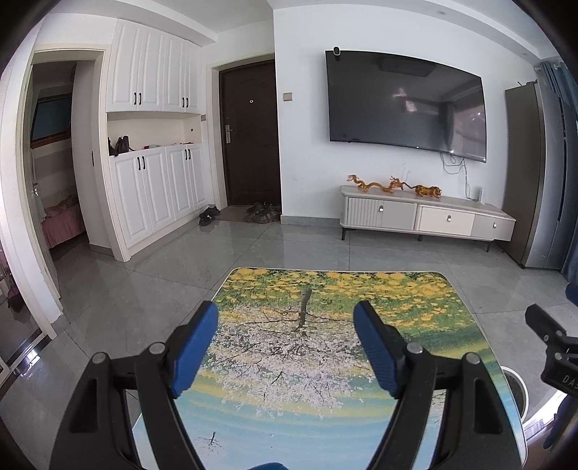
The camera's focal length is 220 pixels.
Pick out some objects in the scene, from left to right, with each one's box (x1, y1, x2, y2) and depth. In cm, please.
white cabinet: [109, 151, 152, 247], 156.3 cm
black handbag: [115, 136, 134, 155], 143.3 cm
white cabinet: [139, 148, 176, 232], 184.2 cm
white cabinet: [166, 145, 194, 219], 210.8 cm
white cabinet: [187, 144, 207, 210], 257.8 cm
dark shoe: [199, 212, 214, 226], 237.6 cm
dark brown door: [220, 61, 281, 205], 246.5 cm
dark shoe: [247, 202, 266, 216], 244.6 cm
dark shoe: [251, 206, 281, 224], 228.8 cm
black flat-screen television: [326, 48, 486, 162], 148.0 cm
white tv cabinet: [340, 185, 516, 242], 160.5 cm
amber dragon figurine: [347, 175, 404, 193], 169.2 cm
amber dragon figurine: [403, 182, 442, 198], 162.3 cm

